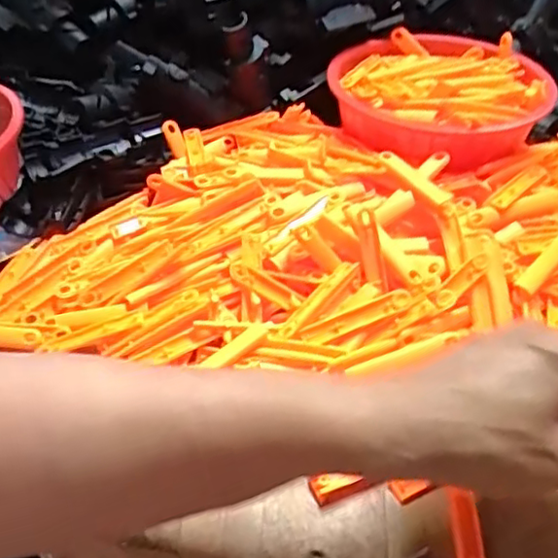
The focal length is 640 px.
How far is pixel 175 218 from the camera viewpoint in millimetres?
484

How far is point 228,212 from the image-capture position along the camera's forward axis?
474 millimetres

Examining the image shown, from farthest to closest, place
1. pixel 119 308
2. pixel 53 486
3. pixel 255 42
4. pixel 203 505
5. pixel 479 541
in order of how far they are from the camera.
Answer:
pixel 255 42, pixel 119 308, pixel 479 541, pixel 203 505, pixel 53 486

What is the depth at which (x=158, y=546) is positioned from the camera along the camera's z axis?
321 mm

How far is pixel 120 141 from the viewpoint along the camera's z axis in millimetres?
534

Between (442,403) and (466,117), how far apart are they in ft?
0.956

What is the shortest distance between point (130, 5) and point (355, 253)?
1.165 feet

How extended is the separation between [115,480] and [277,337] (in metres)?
0.177

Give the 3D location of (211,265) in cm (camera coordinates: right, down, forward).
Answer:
(-4.9, -0.9, 45.6)

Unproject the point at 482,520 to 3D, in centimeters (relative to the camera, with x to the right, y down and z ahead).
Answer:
(10.5, 12.4, 32.8)

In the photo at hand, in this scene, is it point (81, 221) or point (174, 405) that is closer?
point (174, 405)

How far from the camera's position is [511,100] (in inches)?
20.69

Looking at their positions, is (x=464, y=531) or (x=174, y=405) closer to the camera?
(x=174, y=405)

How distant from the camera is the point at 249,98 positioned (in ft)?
1.837

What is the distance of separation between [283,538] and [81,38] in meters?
0.471

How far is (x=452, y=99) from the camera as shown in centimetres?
51.5

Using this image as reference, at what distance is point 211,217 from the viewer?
1.562 ft

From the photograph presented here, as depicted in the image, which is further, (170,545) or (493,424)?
(170,545)

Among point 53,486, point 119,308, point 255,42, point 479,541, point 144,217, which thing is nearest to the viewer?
point 53,486

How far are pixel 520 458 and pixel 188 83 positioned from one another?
1.386 ft

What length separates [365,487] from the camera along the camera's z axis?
0.351 meters

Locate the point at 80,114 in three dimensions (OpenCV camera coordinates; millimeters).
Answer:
(-172, -142, 548)

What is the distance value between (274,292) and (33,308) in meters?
0.172
